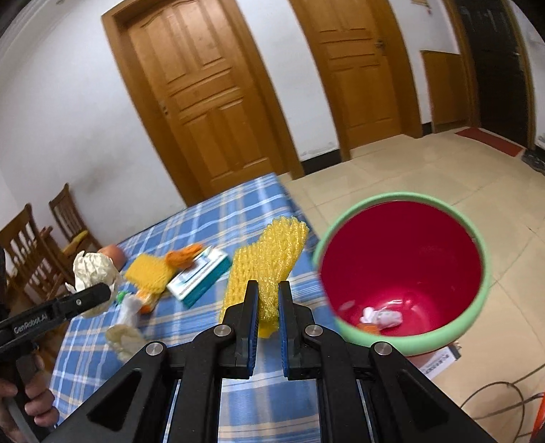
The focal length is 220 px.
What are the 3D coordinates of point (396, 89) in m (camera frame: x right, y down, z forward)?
(1.208, -1.303, 1.640)

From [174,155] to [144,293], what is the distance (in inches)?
62.76

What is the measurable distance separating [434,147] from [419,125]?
31.2cm

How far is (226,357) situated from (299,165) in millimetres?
1734

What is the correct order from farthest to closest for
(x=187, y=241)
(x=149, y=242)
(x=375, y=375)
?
(x=149, y=242), (x=187, y=241), (x=375, y=375)

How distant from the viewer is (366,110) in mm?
1745

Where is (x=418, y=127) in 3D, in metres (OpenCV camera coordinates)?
(1.403, -0.921, 1.657)

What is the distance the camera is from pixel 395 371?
0.048m

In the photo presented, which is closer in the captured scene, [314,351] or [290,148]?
[314,351]

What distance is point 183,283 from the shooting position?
27.0 centimetres

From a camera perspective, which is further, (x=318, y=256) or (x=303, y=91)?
(x=303, y=91)

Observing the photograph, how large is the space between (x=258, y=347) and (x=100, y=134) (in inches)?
73.58

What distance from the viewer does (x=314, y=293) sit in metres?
0.216

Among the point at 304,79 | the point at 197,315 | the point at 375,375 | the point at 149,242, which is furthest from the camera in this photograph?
the point at 304,79

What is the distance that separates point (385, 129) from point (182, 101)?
1.873 meters

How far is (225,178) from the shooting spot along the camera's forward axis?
1.894 metres

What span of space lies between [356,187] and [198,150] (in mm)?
1283

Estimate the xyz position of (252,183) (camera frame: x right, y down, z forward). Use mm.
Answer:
(-46, -85, 495)

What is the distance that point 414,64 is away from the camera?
133.7cm

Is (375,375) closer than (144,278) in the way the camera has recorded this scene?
Yes

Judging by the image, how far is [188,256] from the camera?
0.280 meters

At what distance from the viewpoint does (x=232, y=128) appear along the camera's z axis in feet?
5.524

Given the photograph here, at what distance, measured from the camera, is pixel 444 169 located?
120.6cm
